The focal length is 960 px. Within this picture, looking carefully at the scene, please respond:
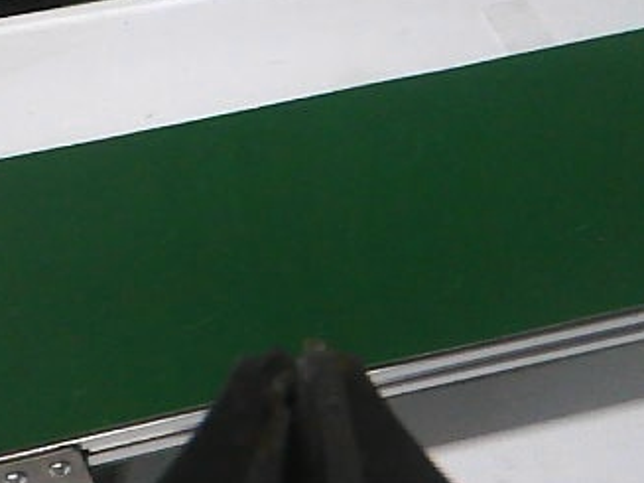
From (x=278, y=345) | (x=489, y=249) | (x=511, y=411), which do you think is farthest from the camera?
(x=511, y=411)

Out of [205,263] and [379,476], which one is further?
[205,263]

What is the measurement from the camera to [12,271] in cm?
39.1

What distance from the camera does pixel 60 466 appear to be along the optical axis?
346 millimetres

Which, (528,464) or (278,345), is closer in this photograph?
(278,345)

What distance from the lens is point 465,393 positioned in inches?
16.79

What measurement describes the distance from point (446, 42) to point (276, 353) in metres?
0.484

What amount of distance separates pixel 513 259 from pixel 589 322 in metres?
0.038

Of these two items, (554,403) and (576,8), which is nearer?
(554,403)

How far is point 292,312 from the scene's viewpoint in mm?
372

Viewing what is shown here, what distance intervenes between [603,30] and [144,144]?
0.296 m

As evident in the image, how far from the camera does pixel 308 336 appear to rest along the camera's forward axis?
14.37 inches

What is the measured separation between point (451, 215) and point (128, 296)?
5.30 inches

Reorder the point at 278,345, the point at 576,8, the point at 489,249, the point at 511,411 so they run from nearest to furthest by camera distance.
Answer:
the point at 278,345, the point at 489,249, the point at 511,411, the point at 576,8

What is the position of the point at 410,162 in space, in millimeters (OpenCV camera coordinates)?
(38, -34, 418)

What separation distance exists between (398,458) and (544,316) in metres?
0.285

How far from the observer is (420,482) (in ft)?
0.281

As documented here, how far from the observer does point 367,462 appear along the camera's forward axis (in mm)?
89

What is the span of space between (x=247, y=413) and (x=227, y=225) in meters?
0.304

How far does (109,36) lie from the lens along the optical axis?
0.590 m

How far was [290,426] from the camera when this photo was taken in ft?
0.348

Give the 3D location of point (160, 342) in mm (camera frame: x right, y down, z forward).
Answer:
(-61, 38, 367)

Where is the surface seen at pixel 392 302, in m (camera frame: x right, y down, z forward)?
(0.027, 0.023, 0.372)
